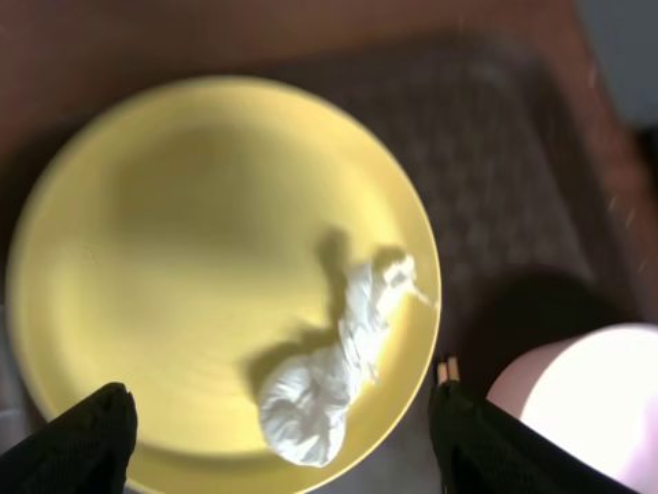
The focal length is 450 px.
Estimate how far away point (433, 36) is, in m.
0.25
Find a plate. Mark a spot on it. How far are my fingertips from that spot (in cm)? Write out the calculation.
Where the fingertips would meet: pixel (275, 405), depth ~ 9.5 cm
Plate: pixel (210, 205), depth ~ 21.4 cm
Ahead = object depth - fingertip depth = 21.4 - 9.5 = 11.9 cm
Right of the fingertips ~ -3.2 cm
Down from the fingertips ~ -5.4 cm
Straight-line distance = sqrt(ahead**2 + right**2 + down**2) = sqrt(11.9**2 + (-3.2)**2 + (-5.4)**2) = 13.5 cm
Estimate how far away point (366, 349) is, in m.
0.20
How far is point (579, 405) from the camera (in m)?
0.22
